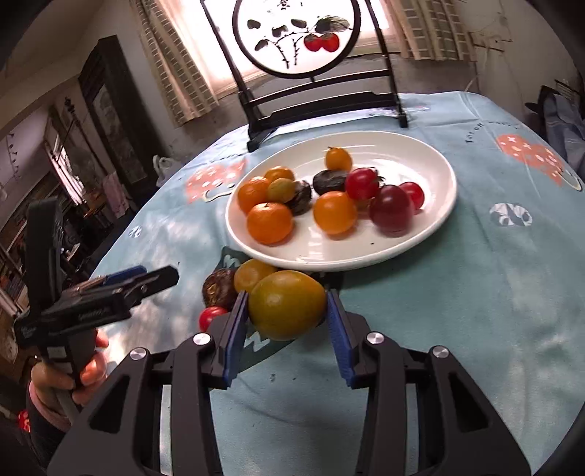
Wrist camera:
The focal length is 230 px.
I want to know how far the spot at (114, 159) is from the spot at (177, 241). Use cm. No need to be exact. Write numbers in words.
One hundred eighty-three centimetres
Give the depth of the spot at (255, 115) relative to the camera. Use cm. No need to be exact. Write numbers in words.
Fifty centimetres
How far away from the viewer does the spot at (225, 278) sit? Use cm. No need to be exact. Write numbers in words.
Twenty centimetres
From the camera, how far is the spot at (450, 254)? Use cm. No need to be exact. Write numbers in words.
Fifteen centimetres
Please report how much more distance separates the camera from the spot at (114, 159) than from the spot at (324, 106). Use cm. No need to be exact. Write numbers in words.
Ninety-five centimetres
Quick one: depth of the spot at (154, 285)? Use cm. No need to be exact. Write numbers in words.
Fifteen centimetres
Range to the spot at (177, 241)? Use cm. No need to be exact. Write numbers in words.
Thirty-one centimetres
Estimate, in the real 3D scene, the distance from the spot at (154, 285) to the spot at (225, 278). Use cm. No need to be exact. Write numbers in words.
Seven centimetres
